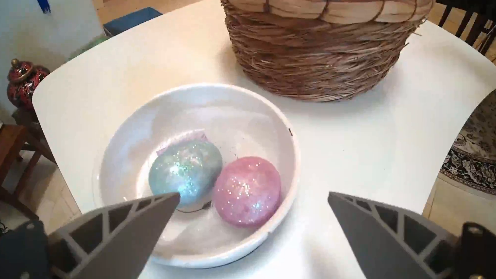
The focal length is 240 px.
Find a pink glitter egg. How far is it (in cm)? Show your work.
Location: (245, 195)
Edges: (247, 156), (247, 226)
Size in the image = 226 - 156 = 70 px
True size ≈ 4.2 cm
Distance = focal length · true size / size in the image = 240 · 4.2 / 70 = 14.4 cm
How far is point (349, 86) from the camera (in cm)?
24.3
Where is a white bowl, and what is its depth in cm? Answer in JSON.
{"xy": [237, 119], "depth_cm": 20.6}
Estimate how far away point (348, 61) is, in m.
0.212
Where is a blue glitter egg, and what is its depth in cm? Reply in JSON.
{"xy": [186, 169], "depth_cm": 14.7}
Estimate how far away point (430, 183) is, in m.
0.202
